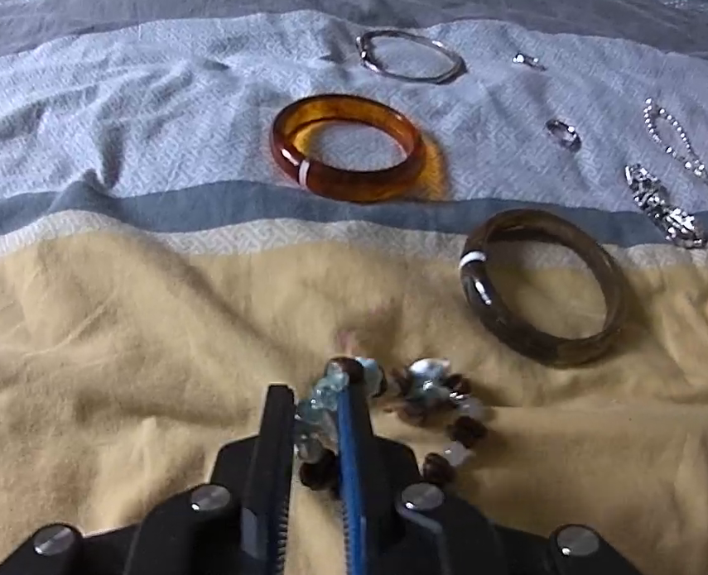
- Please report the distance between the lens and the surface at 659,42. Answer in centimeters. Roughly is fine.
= 35
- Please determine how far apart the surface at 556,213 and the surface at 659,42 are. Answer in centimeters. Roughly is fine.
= 27
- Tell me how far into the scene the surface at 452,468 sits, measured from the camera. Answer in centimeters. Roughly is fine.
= 15
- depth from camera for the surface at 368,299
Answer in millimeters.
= 187
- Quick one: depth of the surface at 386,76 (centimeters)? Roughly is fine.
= 29
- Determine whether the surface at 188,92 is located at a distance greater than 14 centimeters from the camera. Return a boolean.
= true
